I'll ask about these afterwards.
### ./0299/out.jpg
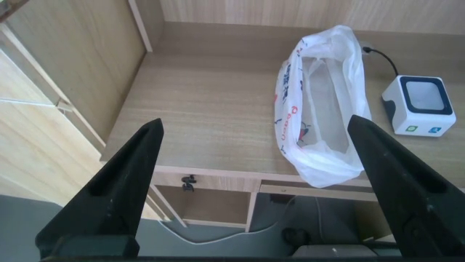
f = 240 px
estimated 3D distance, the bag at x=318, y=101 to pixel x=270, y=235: 0.719 metres
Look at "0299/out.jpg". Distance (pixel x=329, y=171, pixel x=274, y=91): 0.245 metres
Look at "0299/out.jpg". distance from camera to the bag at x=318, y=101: 0.544 metres
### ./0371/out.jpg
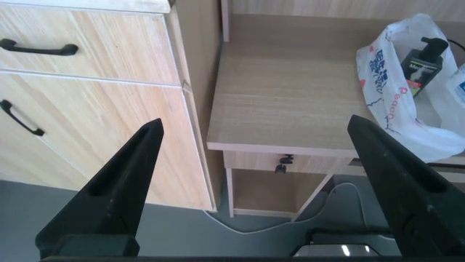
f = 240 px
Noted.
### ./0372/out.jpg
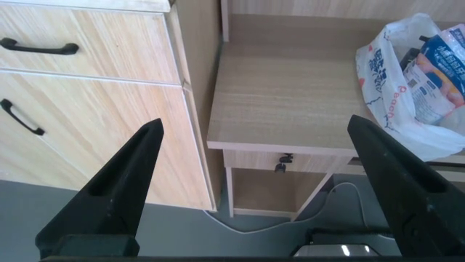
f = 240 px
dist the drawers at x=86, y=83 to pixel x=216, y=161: 0.494 metres
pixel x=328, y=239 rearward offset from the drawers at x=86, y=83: 0.596 metres
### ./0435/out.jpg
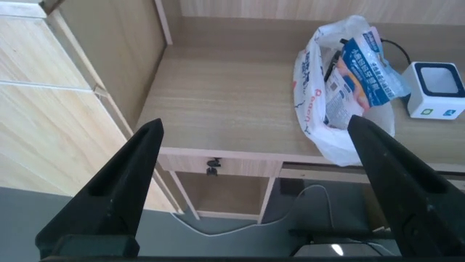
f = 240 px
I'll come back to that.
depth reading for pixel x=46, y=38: 0.342 metres
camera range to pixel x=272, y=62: 0.624 metres
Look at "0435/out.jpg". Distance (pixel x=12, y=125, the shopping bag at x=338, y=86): 0.727 metres
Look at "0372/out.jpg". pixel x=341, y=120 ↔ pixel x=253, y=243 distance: 0.731 metres
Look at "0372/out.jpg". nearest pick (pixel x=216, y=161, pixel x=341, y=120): pixel x=341, y=120
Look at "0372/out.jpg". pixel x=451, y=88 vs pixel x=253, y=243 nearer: pixel x=451, y=88
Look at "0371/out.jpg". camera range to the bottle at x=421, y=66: 0.483 metres
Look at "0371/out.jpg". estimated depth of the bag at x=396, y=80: 0.456 metres
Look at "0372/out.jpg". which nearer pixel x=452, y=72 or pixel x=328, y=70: pixel x=452, y=72
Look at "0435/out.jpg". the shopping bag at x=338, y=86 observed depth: 0.461 metres
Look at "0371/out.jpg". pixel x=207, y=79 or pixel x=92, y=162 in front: pixel x=207, y=79
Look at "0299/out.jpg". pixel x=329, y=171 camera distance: 0.386 metres
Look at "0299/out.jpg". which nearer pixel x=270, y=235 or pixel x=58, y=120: pixel x=58, y=120
